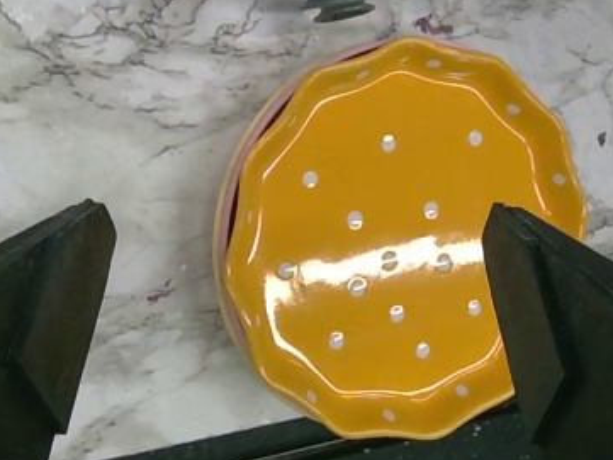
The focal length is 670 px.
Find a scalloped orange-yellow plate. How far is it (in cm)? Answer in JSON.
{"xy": [357, 289], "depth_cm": 32.8}
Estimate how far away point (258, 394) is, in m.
0.341
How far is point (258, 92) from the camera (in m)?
0.336
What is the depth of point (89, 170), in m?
0.304
